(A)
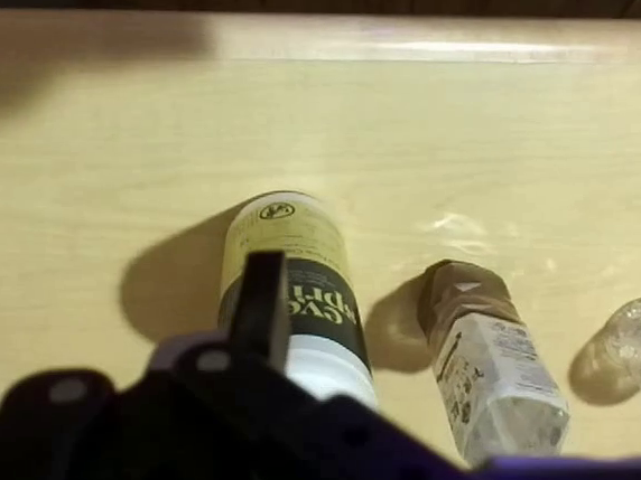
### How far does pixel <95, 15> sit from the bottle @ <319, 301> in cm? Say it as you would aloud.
Twenty-four centimetres.

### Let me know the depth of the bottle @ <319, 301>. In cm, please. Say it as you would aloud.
Forty-five centimetres.

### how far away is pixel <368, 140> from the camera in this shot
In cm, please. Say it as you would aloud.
Fifty-seven centimetres.

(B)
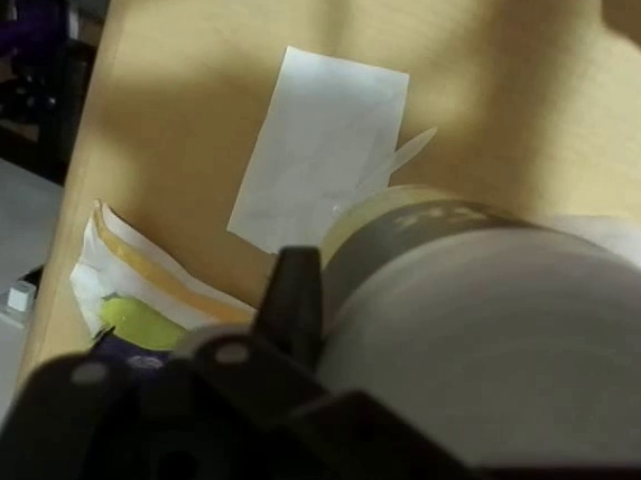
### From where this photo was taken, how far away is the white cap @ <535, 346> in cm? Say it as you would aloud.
Fourteen centimetres.

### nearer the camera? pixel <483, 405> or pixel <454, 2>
Pixel <483, 405>.

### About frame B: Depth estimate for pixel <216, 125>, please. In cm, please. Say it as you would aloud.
Sixty-six centimetres.

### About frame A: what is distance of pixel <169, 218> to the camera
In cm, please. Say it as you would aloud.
Fifty-nine centimetres.

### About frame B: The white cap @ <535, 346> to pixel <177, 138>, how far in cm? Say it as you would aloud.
Fifty-six centimetres.

